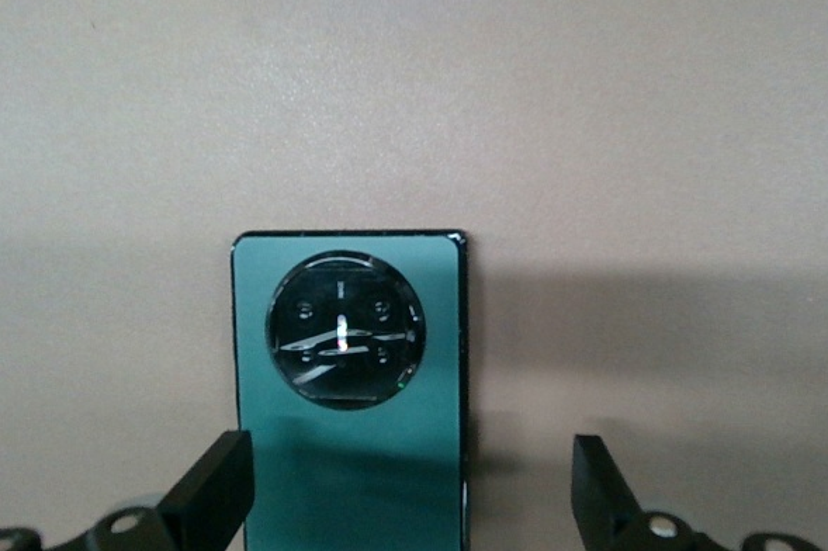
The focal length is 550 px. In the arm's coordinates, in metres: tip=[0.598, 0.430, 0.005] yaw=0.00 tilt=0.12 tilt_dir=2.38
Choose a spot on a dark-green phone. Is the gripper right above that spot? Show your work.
Dark-green phone: pixel (352, 402)
Going straight down, the gripper lands at: (417, 447)
Error right in the image ≈ -0.019 m
Error up in the image ≈ 0.015 m
Image right, in the arm's axes = (cos(yaw), sin(yaw)) = (cos(0.00), sin(0.00)) = (1.000, 0.000)
Image up, in the arm's axes = (-sin(yaw), cos(yaw)) = (0.000, 1.000)
Move = error right * image right + error up * image up = -0.019 * (1.000, 0.000) + 0.015 * (0.000, 1.000) = (-0.019, 0.015) m
Goal = tip + move = (0.598, 0.430) + (-0.019, 0.015) = (0.579, 0.445) m
Length of the move = sqrt((-0.019)^2 + 0.015^2) = 0.024 m
Lined up (within 0.02 m)? 0.024 >= 0.02, so no
